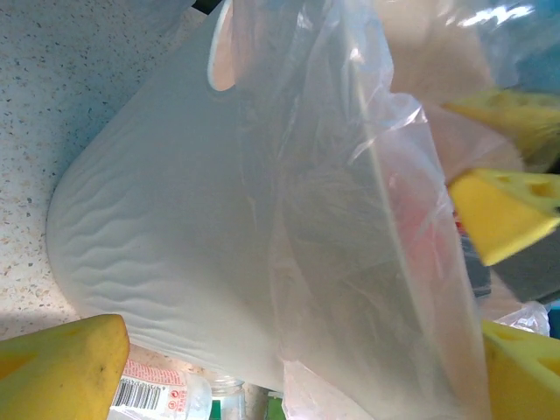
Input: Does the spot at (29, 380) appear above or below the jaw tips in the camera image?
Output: In the camera image, the spot at (29, 380) is below the jaw tips.
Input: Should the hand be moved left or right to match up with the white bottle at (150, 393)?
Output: The answer is left.
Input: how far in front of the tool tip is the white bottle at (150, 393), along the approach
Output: I'd say 0.100 m.
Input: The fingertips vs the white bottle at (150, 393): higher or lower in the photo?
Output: In the photo, the fingertips appear higher than the white bottle at (150, 393).
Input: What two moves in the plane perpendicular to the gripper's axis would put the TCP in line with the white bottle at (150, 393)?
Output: Move the gripper 0.104 m to the left and 0.174 m down.
